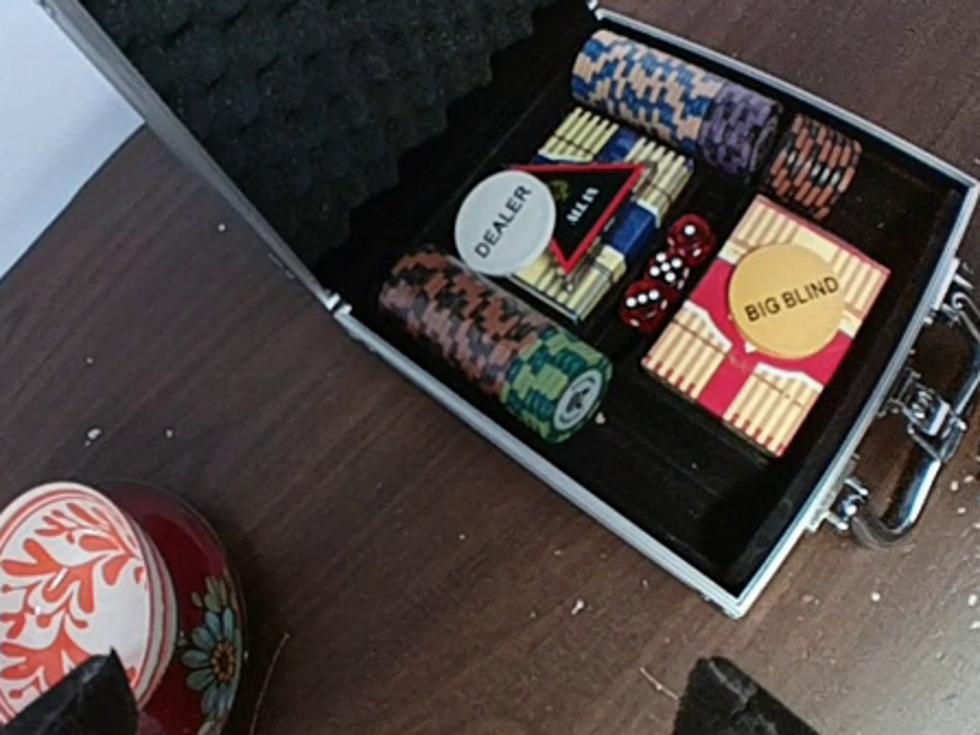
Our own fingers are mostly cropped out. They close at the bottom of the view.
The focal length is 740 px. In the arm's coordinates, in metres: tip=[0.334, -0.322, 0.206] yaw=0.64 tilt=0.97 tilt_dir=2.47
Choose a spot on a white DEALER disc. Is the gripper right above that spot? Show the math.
White DEALER disc: pixel (506, 215)
Where the gripper would land: (576, 692)
Gap right in the image ≈ -0.009 m
Gap up in the image ≈ 0.190 m
Image right, in the arm's axes = (cos(yaw), sin(yaw)) = (cos(0.64), sin(0.64)) = (0.802, 0.597)
Image up, in the arm's axes = (-sin(yaw), cos(yaw)) = (-0.597, 0.802)
Move = gap right × image right + gap up × image up = -0.009 × (0.802, 0.597) + 0.190 × (-0.597, 0.802) = (-0.121, 0.147) m
Target = tip + move = (0.334, -0.322) + (-0.121, 0.147) = (0.213, -0.175) m
Distance to move = √((-0.121)² + 0.147²) = 0.190 m
Lined up (within 0.02 m)? 0.190 ≥ 0.02, so no
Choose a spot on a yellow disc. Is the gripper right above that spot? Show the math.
Yellow disc: pixel (784, 287)
Where the gripper would land: (576, 692)
Gap right in the image ≈ 0.098 m
Gap up in the image ≈ 0.139 m
Image right, in the arm's axes = (cos(yaw), sin(yaw)) = (cos(0.64), sin(0.64)) = (0.802, 0.597)
Image up, in the arm's axes = (-sin(yaw), cos(yaw)) = (-0.597, 0.802)
Move = gap right × image right + gap up × image up = 0.098 × (0.802, 0.597) + 0.139 × (-0.597, 0.802) = (-0.004, 0.170) m
Target = tip + move = (0.334, -0.322) + (-0.004, 0.170) = (0.330, -0.152) m
Distance to move = √((-0.004)² + 0.170²) = 0.170 m
Lined up (within 0.02 m)? 0.170 ≥ 0.02, so no
